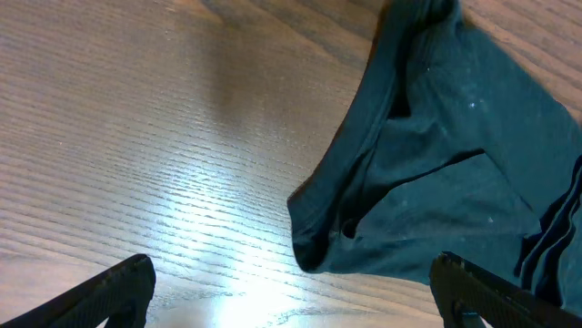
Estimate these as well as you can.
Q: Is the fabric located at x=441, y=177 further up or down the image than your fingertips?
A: up
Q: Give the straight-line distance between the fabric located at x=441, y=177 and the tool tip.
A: 7 in
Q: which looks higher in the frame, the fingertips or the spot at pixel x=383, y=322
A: the fingertips
